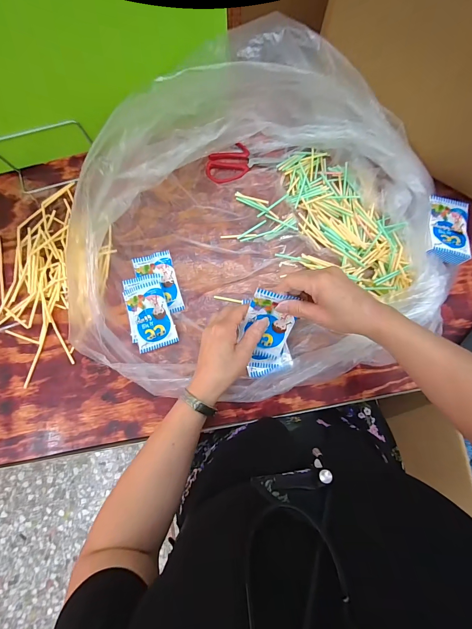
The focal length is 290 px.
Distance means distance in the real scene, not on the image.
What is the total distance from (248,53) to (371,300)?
346 millimetres

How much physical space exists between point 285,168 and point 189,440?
0.461 m

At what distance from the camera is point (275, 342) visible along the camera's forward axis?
408 millimetres

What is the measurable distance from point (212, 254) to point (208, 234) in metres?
0.035

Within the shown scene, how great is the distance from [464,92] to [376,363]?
393mm

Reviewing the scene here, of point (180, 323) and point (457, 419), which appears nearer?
point (457, 419)

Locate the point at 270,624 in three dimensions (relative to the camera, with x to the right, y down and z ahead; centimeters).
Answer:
(1.9, 17.4, 16.0)

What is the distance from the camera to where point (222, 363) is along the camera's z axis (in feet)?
1.120

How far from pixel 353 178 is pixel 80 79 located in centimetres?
82.0

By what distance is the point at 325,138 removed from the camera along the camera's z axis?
1.461 feet

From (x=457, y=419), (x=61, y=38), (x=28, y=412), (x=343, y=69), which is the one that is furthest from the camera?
(x=61, y=38)

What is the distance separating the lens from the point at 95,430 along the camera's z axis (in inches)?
17.83

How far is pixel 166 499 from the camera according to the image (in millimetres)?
321

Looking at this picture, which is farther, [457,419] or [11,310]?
[11,310]

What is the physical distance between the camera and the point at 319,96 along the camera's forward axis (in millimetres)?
418

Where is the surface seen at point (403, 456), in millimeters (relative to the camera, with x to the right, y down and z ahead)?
(340, 289, 580)

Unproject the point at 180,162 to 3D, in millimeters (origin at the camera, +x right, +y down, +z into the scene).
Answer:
(-84, -230, 434)

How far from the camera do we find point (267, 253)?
1.598 ft

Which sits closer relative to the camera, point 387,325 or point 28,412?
point 387,325

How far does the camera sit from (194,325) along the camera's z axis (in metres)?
0.466

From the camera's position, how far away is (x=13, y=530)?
1.001m

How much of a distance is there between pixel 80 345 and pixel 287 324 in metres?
0.279

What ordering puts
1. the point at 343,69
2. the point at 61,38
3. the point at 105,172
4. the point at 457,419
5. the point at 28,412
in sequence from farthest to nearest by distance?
the point at 61,38 > the point at 28,412 > the point at 343,69 > the point at 105,172 > the point at 457,419
